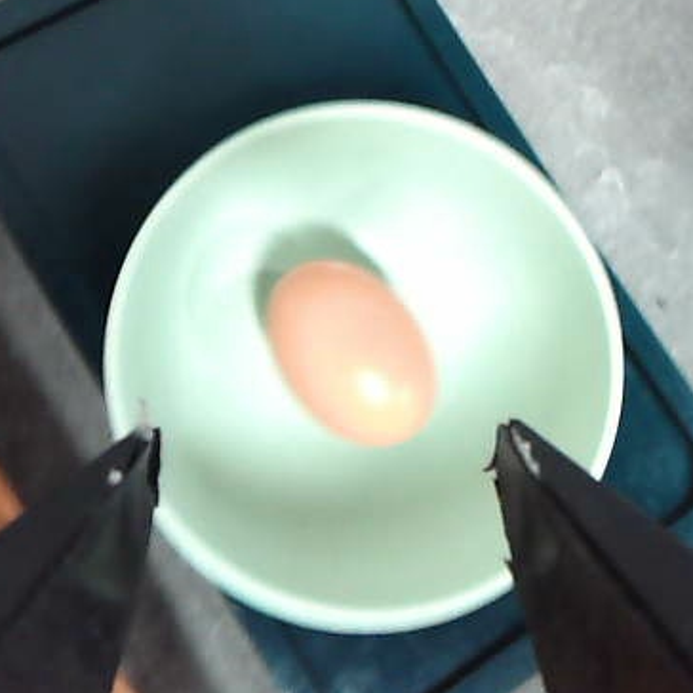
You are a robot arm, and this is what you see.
How long is the tan egg at pixel (351, 351) in actual size?
=> About 6.3 centimetres
How far away from the viewer does the tray at pixel (179, 16) sit?
=> About 29.6 centimetres
Teleop here, how wide is the tan egg at pixel (351, 351) so I can set the jaws?
=> About 4.4 centimetres
How far away from the viewer does the green bowl at pixel (539, 282) sit?
=> About 25.9 centimetres
